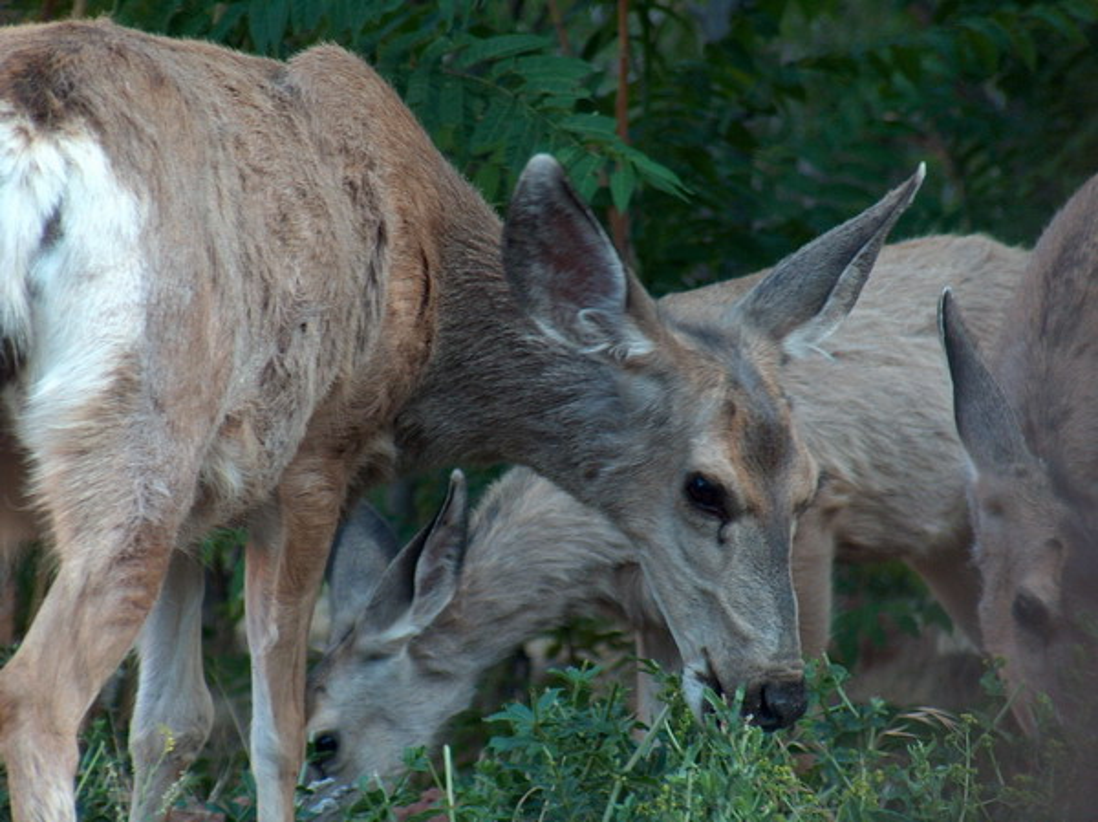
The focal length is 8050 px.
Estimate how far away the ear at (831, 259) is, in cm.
645.0
